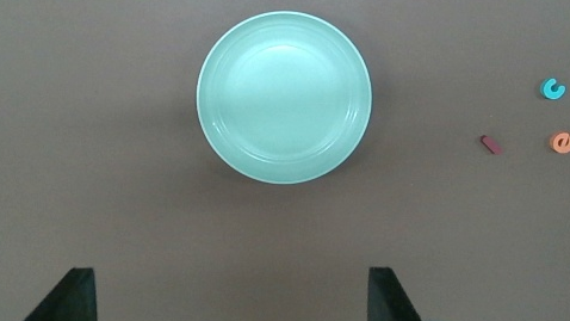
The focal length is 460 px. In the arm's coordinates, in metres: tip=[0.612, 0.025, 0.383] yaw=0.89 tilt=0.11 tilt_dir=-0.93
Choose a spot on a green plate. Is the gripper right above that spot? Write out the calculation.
Green plate: at (284, 98)
Where the gripper would land: (263, 91)
Error right in the picture ≈ 0.025 m
Error up in the picture ≈ -0.009 m
Picture right, in the arm's axes = (cos(yaw), sin(yaw)) = (cos(0.89), sin(0.89)) = (0.629, 0.777)
Picture up, in the arm's axes = (-sin(yaw), cos(yaw)) = (-0.777, 0.629)
Move = error right * picture right + error up * picture up = 0.025 * (0.629, 0.777) + (-0.009) * (-0.777, 0.629) = (0.023, 0.014) m
New position = tip + move = (0.612, 0.025) + (0.023, 0.014) = (0.635, 0.039) m
Length of the move = sqrt(0.023^2 + 0.014^2) = 0.027 m
Lined up (within 0.02 m)? 0.027 >= 0.02, so no
